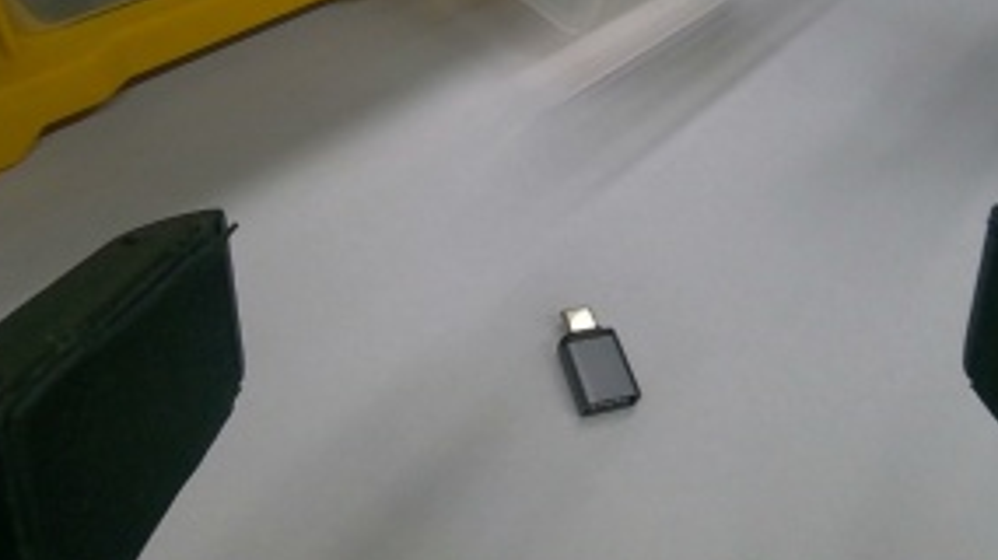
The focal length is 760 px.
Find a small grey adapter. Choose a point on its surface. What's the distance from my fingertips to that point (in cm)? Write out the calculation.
Where the fingertips would meet: at (587, 239), depth ≈ 11.4 cm
Small grey adapter: at (597, 369), depth ≈ 17.7 cm
Forward = object depth − fingertip depth = 17.7 − 11.4 = 6.3 cm
Right of the fingertips ≈ 0.8 cm
Down from the fingertips ≈ 3.4 cm
Straight-line distance = √(forward² + right² + down²) = √(6.3² + 0.8² + 3.4²) = 7.2 cm
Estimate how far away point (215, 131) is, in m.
0.212
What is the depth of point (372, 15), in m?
0.259
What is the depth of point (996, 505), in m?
0.177
